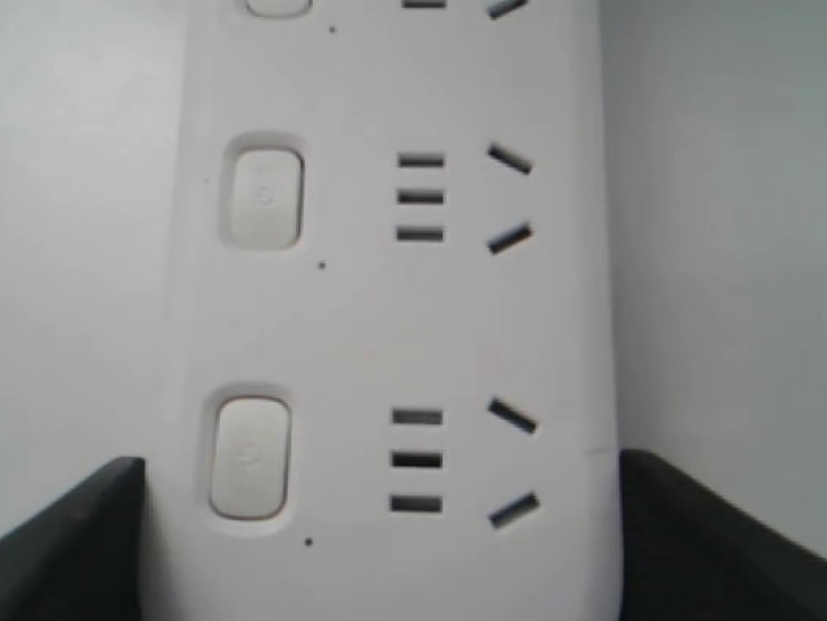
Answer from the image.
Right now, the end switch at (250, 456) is 30 mm from the gripper tips.
